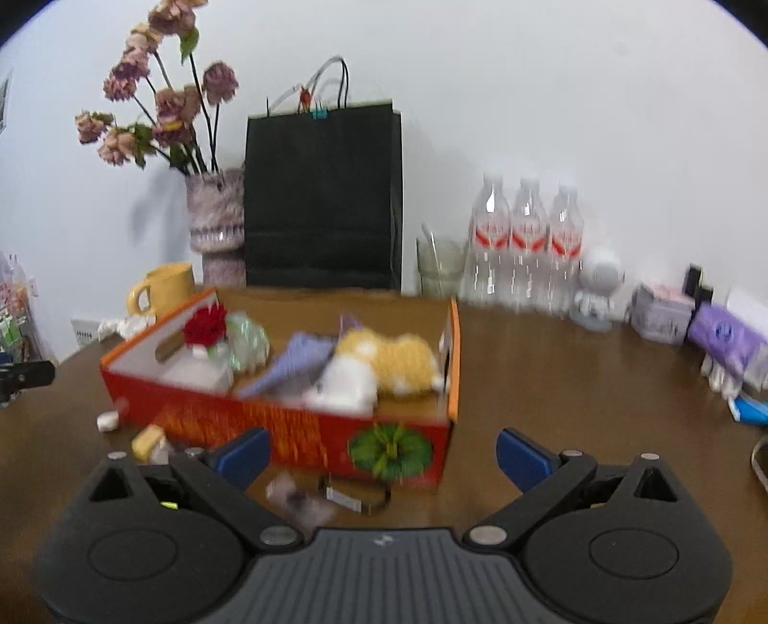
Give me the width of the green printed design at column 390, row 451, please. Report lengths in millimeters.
roughly 59mm
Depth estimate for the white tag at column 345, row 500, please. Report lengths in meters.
roughly 0.246m
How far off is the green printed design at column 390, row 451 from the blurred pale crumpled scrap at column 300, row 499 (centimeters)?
roughly 7.9cm
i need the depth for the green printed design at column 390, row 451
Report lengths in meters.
roughly 0.240m
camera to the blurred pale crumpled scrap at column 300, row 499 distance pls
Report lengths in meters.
roughly 0.244m
